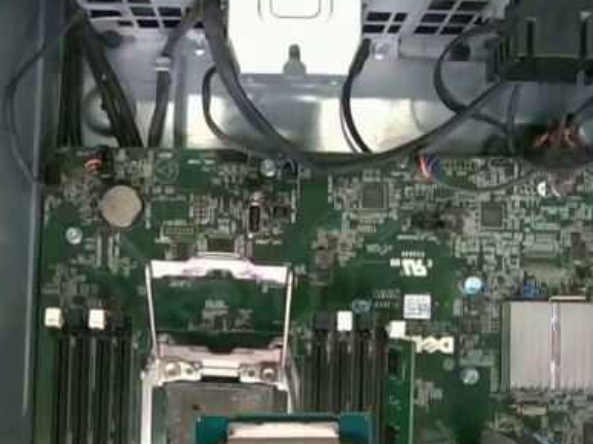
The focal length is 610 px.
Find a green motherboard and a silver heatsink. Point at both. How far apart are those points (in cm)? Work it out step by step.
Green motherboard: at (416, 271), depth ≈ 29.6 cm
Silver heatsink: at (552, 340), depth ≈ 28.3 cm
Offset across the image ≈ 6.9 cm
Depth offset = 29.6 - 28.3 = 1.3 cm
Distance = √(offset across the image² + depth offset²) = √(6.9² + 1.3²) = 7.0 cm
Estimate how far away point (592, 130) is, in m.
0.292
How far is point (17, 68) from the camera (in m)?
0.271
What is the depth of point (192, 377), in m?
0.292
